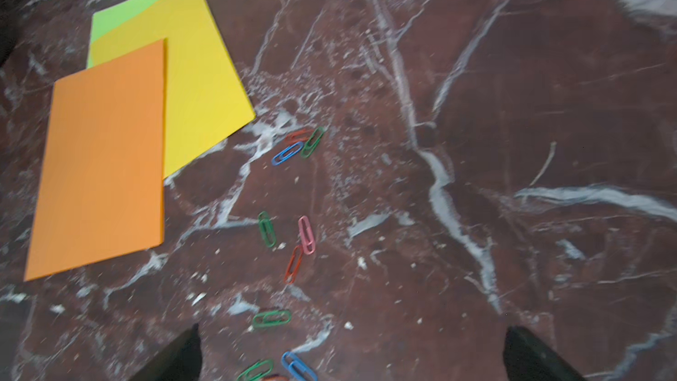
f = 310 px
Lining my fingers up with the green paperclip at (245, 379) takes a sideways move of 3.0 inches to the left.
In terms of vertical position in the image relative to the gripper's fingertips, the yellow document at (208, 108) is further up.
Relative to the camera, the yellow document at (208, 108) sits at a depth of 11.8 inches.
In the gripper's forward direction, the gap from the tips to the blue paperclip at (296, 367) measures 2.8 inches.
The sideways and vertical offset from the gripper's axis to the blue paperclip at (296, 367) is 1.5 inches to the left and 4.9 inches down.
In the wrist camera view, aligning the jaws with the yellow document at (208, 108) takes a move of 5.6 inches to the left and 0.1 inches up.
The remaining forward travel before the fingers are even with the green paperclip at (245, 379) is 2.8 inches.
